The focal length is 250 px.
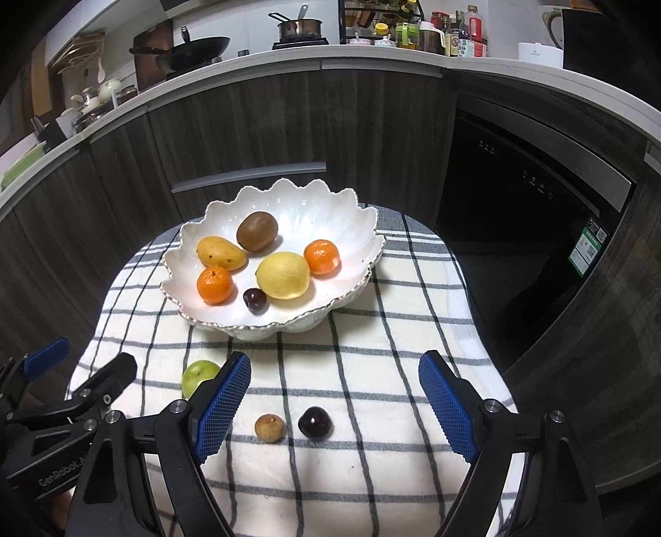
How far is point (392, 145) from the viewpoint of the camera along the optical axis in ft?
2.32

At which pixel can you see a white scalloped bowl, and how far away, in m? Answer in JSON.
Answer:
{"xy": [355, 223], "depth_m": 0.345}

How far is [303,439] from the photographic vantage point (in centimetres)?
20.0

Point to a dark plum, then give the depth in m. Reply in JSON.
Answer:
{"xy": [315, 421], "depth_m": 0.193}

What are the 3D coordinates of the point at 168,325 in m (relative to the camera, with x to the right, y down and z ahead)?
(-0.224, 0.055, 0.289)

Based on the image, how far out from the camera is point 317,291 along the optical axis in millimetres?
313

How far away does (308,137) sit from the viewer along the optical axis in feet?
2.26

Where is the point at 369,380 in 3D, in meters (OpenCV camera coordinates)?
(0.035, 0.095, 0.239)

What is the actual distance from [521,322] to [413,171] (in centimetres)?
59.0

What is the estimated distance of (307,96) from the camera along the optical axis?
23.13 inches

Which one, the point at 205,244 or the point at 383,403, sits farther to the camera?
the point at 205,244

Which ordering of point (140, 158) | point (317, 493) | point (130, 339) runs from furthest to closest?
point (140, 158)
point (130, 339)
point (317, 493)

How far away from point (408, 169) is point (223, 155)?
62.3 centimetres

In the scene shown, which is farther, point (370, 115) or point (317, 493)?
point (370, 115)

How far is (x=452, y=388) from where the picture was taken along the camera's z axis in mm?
81

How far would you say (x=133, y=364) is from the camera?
112mm

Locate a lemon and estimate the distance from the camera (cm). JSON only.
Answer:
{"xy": [283, 274], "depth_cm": 27.3}

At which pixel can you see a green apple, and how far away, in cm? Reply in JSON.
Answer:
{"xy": [197, 374], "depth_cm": 20.1}

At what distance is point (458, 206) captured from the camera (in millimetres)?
701

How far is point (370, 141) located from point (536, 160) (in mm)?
510

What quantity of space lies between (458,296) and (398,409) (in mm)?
170

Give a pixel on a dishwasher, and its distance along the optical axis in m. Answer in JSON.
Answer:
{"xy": [528, 198], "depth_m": 0.369}
